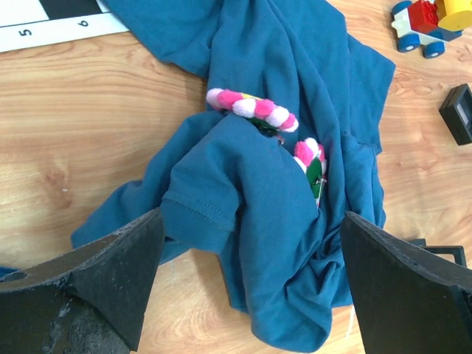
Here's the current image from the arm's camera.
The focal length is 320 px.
fingers to the yellow block located at x=459, y=18 how far
I need it in mm.
Answer: 418
fingers to the blue garment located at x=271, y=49 how far
I need it in mm.
Answer: 161
